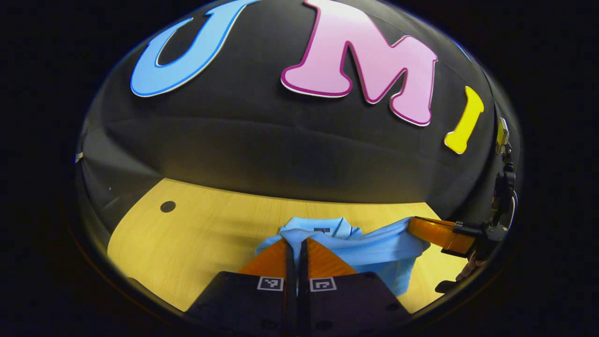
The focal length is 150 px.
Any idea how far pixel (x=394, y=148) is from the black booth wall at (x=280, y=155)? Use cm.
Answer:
Roughly 25.2cm in a straight line.
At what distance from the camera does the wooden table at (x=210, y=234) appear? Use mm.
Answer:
Its depth is about 260mm.
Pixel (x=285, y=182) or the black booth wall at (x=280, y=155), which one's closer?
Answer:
That would be the black booth wall at (x=280, y=155).
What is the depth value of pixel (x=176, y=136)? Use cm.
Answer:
About 23.8cm from the camera.
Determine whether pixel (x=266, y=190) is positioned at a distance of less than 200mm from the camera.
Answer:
no
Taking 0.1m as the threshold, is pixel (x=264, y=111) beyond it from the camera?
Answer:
yes
